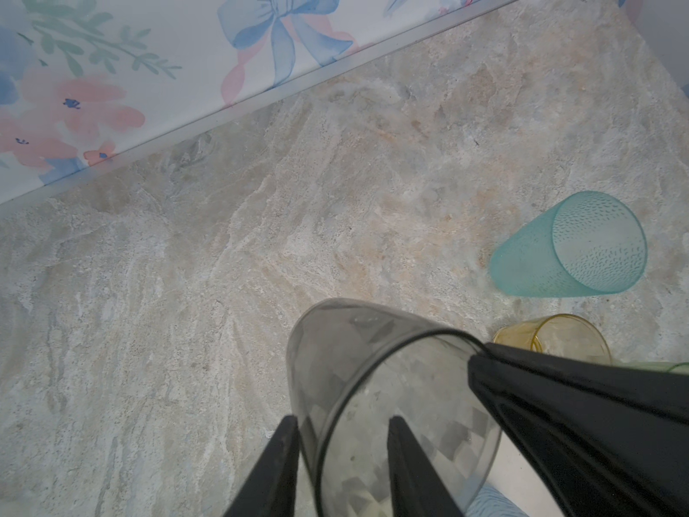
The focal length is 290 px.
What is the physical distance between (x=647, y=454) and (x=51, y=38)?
1.407 ft

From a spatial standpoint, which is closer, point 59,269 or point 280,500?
point 280,500

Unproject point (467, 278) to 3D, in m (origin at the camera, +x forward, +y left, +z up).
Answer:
(0.340, -0.145, -0.023)

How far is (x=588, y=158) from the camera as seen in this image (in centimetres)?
38.0

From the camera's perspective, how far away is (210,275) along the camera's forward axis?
1.079 ft

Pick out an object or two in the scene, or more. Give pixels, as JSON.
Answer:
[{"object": "smoky grey glass", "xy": [342, 349]}, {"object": "teal glass", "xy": [566, 251]}, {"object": "short amber glass", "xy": [553, 336]}]

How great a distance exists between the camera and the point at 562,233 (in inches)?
9.16

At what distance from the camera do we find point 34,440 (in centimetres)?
28.9

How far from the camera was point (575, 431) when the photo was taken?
71 mm

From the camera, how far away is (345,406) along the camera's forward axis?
80mm

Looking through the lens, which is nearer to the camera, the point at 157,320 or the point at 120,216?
the point at 157,320

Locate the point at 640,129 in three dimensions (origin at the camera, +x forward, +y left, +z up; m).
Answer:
(0.392, -0.404, 0.165)

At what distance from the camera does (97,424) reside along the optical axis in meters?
0.293

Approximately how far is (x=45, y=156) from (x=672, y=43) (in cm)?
86.7

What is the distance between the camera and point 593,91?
0.402 meters

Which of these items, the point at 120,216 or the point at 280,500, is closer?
the point at 280,500

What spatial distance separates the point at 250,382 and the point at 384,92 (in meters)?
0.373

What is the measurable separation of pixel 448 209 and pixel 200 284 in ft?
0.996
